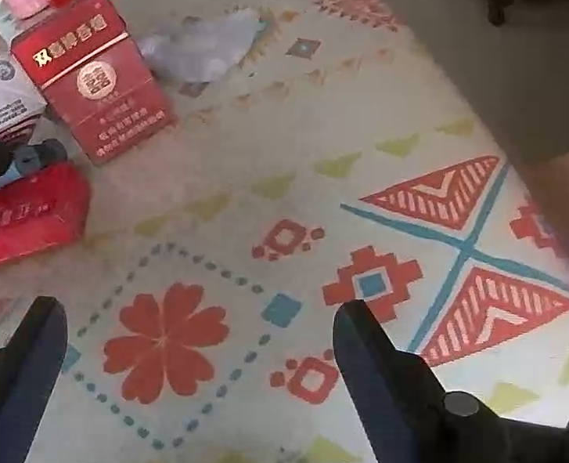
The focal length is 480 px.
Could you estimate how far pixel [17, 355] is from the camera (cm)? The camera is 8.4 cm from pixel [17, 355].
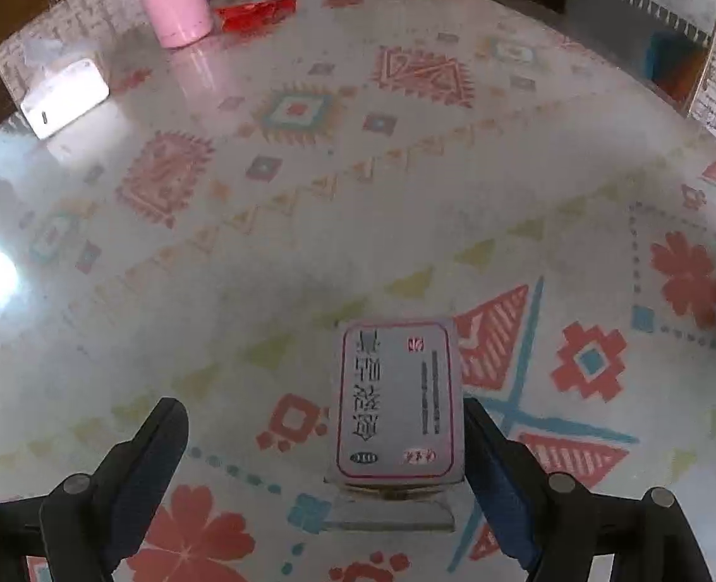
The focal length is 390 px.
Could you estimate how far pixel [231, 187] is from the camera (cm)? The camera is 19.3 cm from pixel [231, 187].
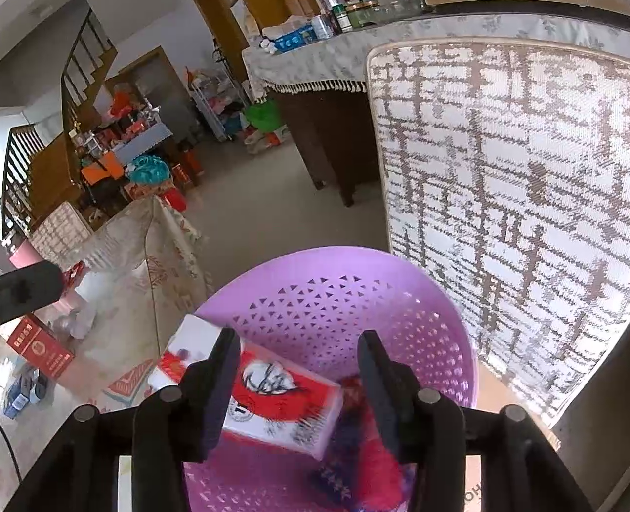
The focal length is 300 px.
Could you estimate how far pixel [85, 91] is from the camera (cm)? The camera is 320.1 cm from pixel [85, 91].
